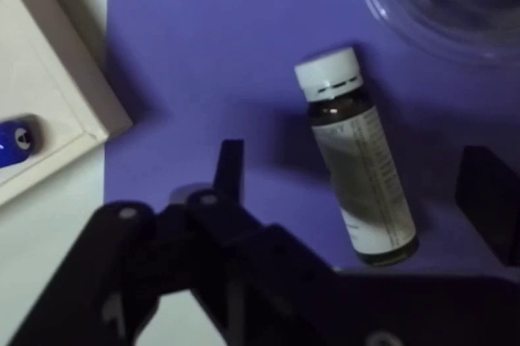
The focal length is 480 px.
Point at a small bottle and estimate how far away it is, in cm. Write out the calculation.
Pixel: (369, 181)
Edge pixels: (322, 55), (394, 263)
Apparent size = √((394 − 322)² + (263 − 55)²) = 220 px
Physical size ≈ 7.9 cm
Distance = focal length × physical size / apparent size = 480 × 7.9 / 220 = 17.2 cm
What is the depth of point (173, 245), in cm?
11.2
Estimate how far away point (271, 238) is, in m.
0.096
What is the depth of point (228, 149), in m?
0.150
